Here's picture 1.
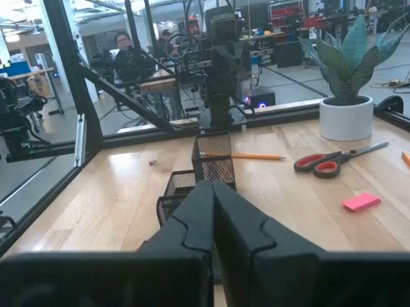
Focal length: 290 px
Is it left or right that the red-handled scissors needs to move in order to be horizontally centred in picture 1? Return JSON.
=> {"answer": "left"}
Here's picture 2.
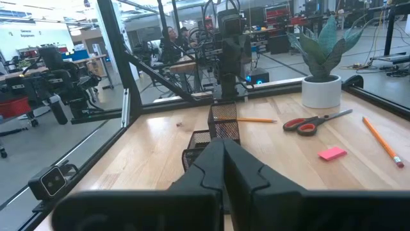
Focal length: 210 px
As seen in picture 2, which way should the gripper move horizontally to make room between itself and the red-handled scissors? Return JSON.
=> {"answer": "left"}
